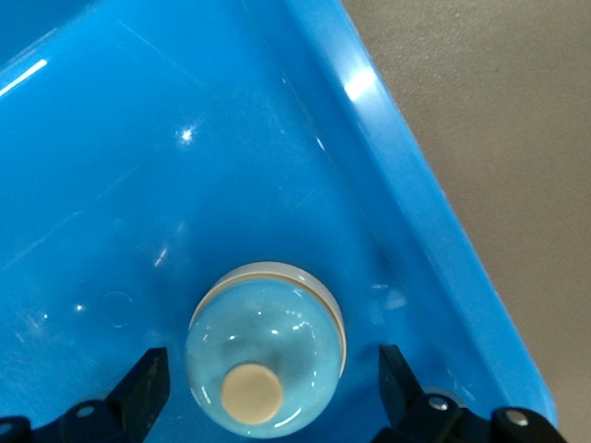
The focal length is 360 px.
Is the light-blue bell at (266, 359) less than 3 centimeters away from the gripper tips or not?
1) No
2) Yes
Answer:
1)
